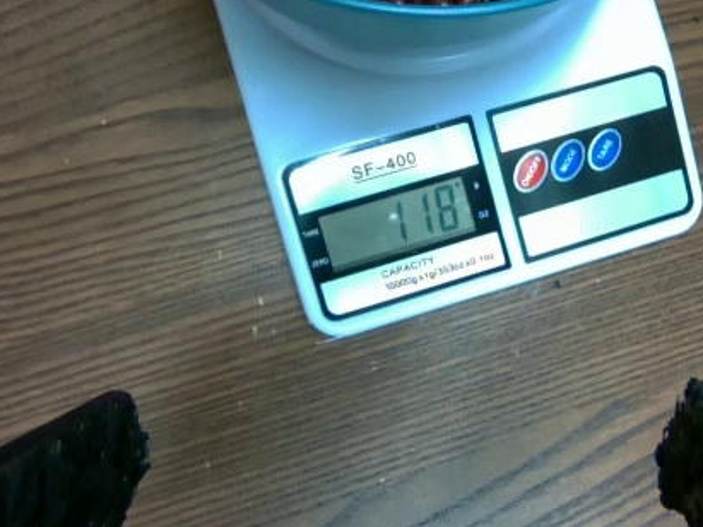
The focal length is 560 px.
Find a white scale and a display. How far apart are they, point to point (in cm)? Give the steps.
White scale: pixel (469, 178), depth ≈ 19.6 cm
Display: pixel (416, 218), depth ≈ 19.5 cm
Offset across the image ≈ 2.3 cm
Depth offset = 19.6 - 19.5 = 0.1 cm
Total distance = √(offset across the image² + depth offset²) = √(2.3² + 0.1²) = 2.3 cm
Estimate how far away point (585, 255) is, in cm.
20.3
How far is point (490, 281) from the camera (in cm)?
19.9
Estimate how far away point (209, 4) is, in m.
0.209
